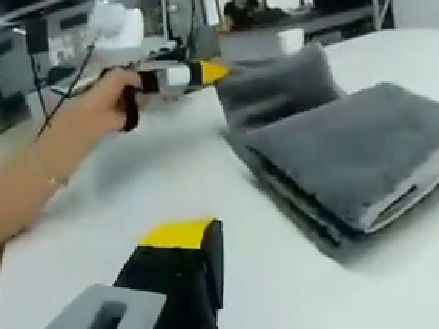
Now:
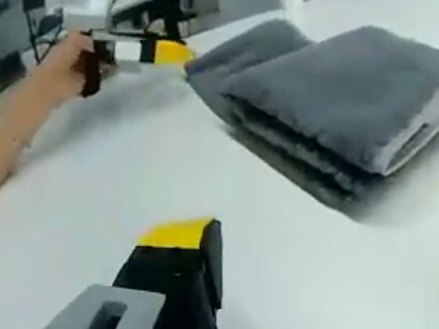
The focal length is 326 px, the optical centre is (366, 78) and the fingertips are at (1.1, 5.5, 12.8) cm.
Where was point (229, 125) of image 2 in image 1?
[254, 175]
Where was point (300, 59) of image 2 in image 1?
[311, 116]
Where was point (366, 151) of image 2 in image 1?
[351, 209]
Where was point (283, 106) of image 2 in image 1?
[290, 163]
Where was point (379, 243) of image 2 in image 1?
[379, 292]
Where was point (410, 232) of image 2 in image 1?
[406, 281]
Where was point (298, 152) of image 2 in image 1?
[302, 206]
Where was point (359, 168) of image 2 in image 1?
[345, 224]
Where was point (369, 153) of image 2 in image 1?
[354, 212]
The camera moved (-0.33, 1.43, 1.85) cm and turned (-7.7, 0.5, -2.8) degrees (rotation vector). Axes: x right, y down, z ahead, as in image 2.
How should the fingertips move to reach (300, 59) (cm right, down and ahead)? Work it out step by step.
In image 1: (311, 116)
Lens distortion: too large to triangulate
Depth by eye: about 27.1 cm
Right of the camera = (x - centre x) * depth / focal length = (300 - 366) * 27.1 / 326 = -5.5 cm
Down from the camera = (y - centre y) * depth / focal length = (59 - 78) * 27.1 / 326 = -1.6 cm
From the fingertips = (right, down, depth) - fingertips = (-5.5, -1.6, 27.1) - (1.1, 5.5, 12.8) = (-6.6, -7.1, 14.3) cm
Between the fingers? no
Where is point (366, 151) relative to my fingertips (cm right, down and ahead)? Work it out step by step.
In image 1: (351, 209)
Lens distortion: too large to triangulate
Depth by eye: about 16.9 cm
Right of the camera = (x - centre x) * depth / focal length = (366 - 366) * 16.9 / 326 = 0.0 cm
Down from the camera = (y - centre y) * depth / focal length = (151 - 78) * 16.9 / 326 = 3.8 cm
From the fingertips = (right, down, depth) - fingertips = (0.0, 3.8, 16.9) - (1.1, 5.5, 12.8) = (-1.1, -1.7, 4.1) cm
Between the fingers? no
